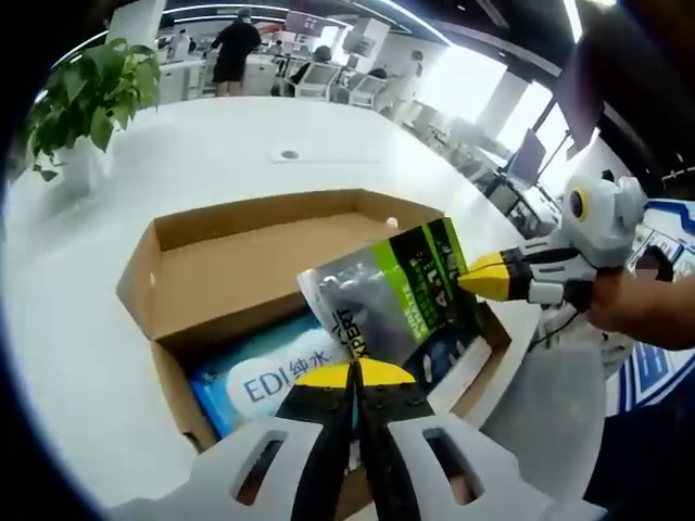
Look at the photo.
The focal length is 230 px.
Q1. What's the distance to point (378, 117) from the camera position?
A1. 0.98 metres, roughly.

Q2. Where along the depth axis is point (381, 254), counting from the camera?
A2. The depth is 0.15 metres.

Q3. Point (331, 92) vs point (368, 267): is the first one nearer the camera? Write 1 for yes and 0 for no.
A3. 0

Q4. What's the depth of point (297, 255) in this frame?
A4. It's roughly 0.21 metres from the lens.

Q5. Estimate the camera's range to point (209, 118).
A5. Roughly 0.47 metres.

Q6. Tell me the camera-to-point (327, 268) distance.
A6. It's roughly 0.12 metres from the lens.

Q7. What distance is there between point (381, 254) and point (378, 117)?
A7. They're about 1.09 metres apart.

